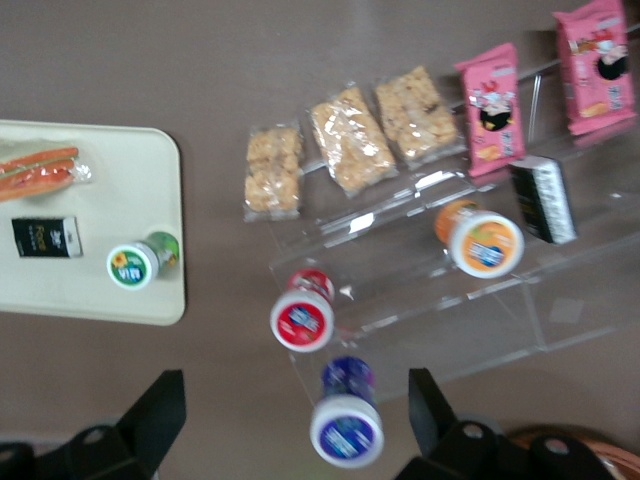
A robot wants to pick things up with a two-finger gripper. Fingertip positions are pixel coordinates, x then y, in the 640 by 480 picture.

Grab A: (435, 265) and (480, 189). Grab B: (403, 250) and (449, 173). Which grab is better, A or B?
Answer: A

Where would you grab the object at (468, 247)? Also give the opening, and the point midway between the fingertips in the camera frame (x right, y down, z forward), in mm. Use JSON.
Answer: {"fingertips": [[448, 270], [507, 205]], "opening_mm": 76, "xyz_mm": [136, -2, 344]}

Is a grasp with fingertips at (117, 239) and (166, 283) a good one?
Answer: Yes

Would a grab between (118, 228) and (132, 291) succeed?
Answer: Yes

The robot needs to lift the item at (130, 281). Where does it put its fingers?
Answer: [[125, 233], [160, 286]]

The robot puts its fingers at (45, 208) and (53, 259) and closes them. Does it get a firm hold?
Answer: Yes

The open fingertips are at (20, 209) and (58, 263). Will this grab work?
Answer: Yes

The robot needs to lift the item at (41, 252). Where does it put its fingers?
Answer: [[42, 260], [73, 211]]

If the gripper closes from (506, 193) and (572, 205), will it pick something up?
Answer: Yes

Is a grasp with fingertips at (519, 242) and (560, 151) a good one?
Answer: No

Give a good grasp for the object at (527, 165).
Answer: [[497, 176], [580, 220]]

